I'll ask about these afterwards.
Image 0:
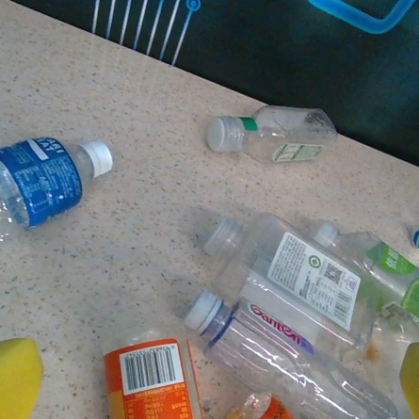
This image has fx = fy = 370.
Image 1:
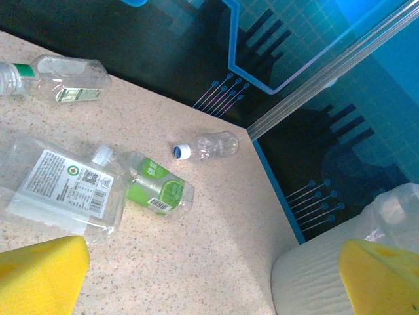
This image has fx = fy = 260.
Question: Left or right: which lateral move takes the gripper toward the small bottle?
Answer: Left

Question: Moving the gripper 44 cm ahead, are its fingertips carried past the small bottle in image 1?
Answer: Yes

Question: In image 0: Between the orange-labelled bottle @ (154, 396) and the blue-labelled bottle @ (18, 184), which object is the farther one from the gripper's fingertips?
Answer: The blue-labelled bottle

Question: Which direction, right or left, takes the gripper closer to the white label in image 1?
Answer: Left

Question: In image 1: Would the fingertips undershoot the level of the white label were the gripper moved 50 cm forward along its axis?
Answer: No

